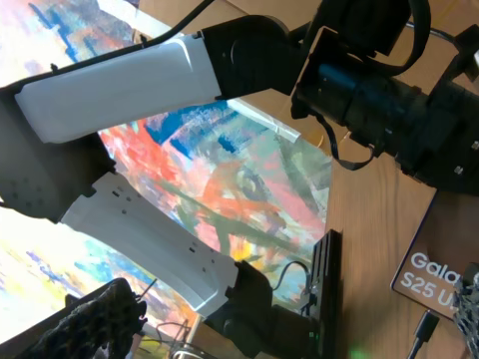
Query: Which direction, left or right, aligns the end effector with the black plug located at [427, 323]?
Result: right
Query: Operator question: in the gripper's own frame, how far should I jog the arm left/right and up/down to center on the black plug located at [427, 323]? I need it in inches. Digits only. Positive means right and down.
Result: [4.8, 6.4]
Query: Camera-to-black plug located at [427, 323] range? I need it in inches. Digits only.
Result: 11.1
